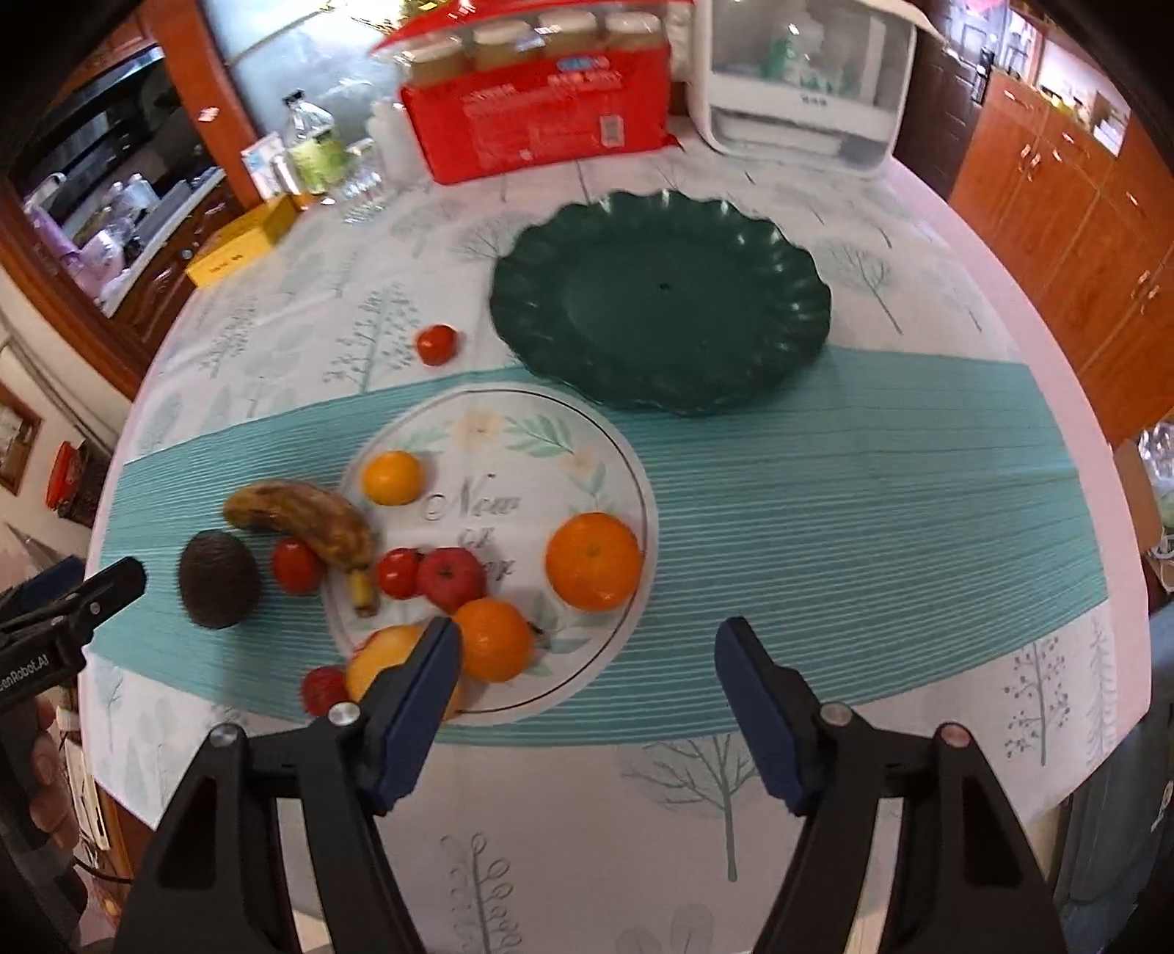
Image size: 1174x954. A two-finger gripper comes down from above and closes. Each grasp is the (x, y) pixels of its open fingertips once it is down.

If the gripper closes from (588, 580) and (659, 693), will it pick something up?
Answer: No

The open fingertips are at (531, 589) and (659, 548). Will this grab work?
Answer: Yes

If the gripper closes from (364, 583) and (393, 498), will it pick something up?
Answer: No

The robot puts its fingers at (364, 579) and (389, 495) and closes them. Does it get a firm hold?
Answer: No

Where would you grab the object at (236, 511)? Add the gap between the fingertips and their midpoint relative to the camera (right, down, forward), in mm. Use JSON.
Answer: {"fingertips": [[286, 605], [324, 484]], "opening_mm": 82, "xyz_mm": [-178, 24, 239]}

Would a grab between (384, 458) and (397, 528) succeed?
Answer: Yes

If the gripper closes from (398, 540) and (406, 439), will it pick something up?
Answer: Yes

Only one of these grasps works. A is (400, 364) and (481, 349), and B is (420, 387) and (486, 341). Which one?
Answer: A

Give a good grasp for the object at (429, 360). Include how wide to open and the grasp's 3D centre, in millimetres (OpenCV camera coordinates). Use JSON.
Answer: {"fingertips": [[413, 359], [467, 346]], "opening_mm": 41, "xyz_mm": [-104, -106, 288]}

